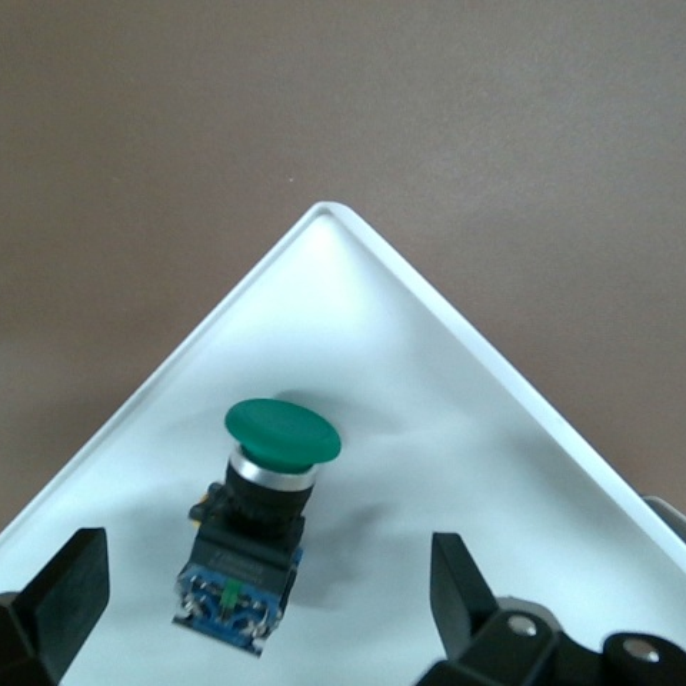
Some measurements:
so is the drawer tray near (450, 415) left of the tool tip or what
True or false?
False
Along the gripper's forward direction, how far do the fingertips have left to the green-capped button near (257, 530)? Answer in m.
0.031 m
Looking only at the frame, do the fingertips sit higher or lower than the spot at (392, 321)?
Lower
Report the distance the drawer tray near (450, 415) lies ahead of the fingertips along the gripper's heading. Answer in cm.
5.9 cm
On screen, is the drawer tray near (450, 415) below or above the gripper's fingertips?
Above
